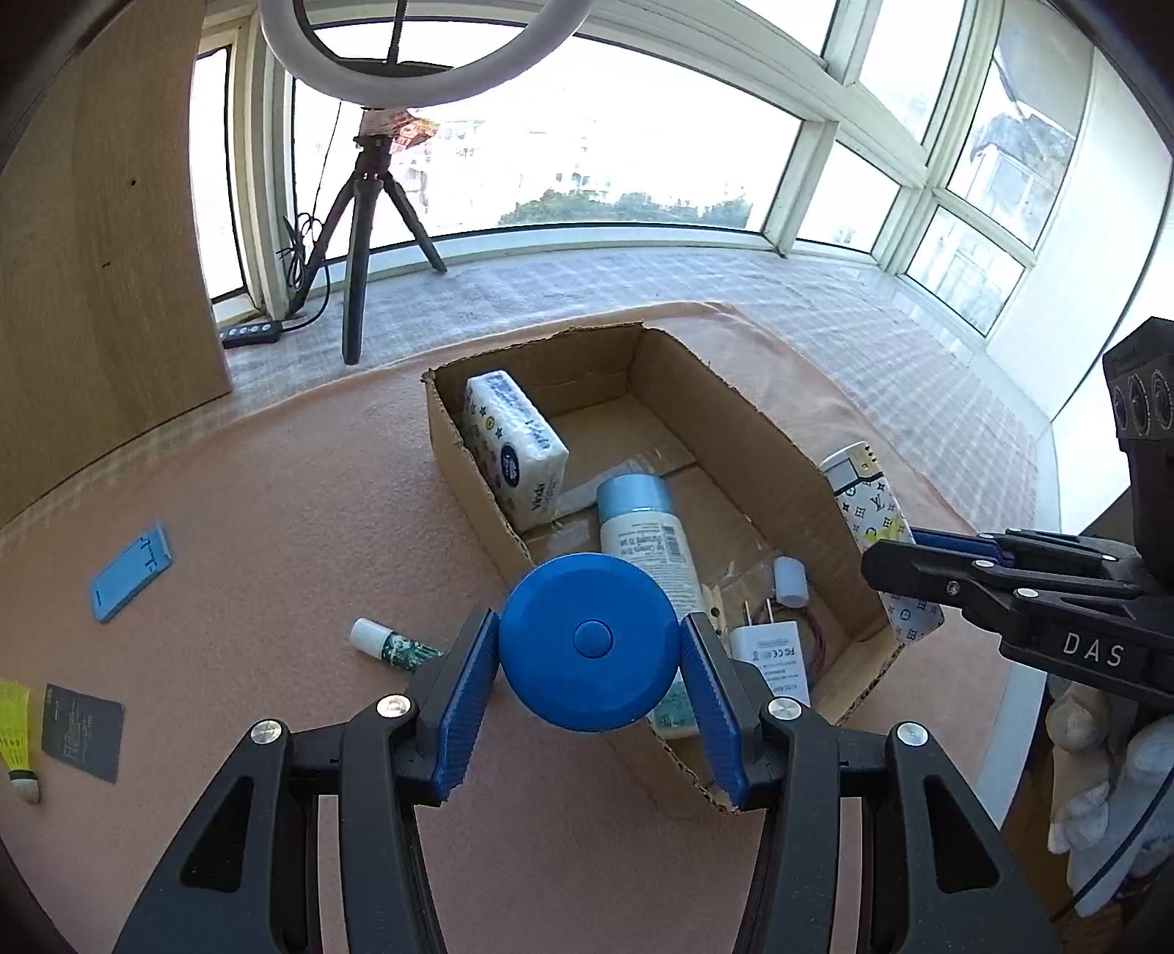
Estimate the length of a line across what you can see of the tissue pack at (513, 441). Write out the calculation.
True size ≈ 8.9 cm
Edge pixels: (479, 375), (554, 518)
Size in the image = √((554 − 479)² + (518 − 375)²) = 161 px
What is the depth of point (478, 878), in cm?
13.9
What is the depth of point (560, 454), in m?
0.215
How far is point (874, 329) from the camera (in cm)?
64.3
